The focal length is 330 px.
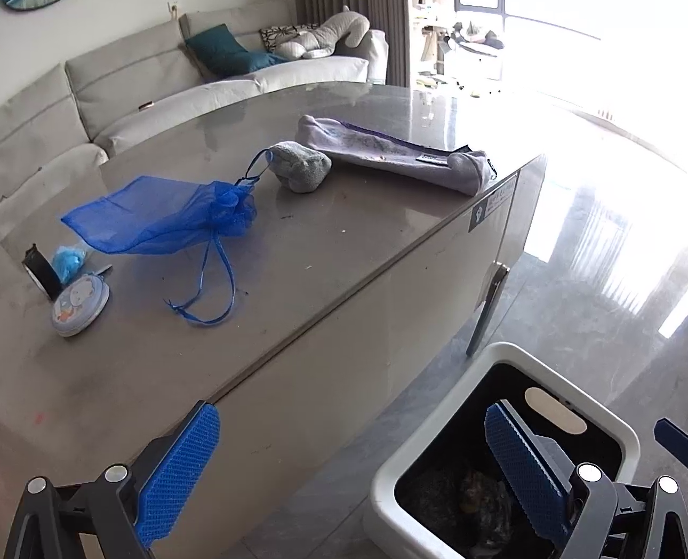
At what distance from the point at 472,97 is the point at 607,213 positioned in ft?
6.559

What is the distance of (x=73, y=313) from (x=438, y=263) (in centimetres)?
29.9

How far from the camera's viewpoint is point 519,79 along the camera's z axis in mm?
2901

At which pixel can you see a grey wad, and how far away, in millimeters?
[301,165], 260 millimeters

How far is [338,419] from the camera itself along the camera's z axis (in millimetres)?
283

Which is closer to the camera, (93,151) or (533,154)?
(533,154)

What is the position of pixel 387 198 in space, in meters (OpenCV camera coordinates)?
(0.036, -0.068, 0.267)

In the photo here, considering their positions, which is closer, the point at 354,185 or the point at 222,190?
the point at 222,190

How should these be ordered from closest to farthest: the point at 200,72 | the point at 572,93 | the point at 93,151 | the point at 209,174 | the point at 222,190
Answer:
the point at 222,190 → the point at 209,174 → the point at 93,151 → the point at 200,72 → the point at 572,93

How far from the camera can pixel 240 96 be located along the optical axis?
4.187 ft

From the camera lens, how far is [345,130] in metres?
0.354

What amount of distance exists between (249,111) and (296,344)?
58.9 cm

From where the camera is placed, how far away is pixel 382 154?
319 millimetres

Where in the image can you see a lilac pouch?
[391, 154]

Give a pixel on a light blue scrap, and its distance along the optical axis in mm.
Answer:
(70, 261), 228 mm

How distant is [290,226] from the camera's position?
245 mm

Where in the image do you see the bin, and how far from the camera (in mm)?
(402, 466), 225 mm

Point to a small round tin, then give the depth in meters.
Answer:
[80, 304], 0.186 meters

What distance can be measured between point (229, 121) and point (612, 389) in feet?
3.190

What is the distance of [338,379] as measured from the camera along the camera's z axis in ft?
0.783

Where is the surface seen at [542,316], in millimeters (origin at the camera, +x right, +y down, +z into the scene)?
(480, 77, 688)

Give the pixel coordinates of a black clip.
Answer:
(42, 274)

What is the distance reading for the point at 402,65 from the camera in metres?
1.875
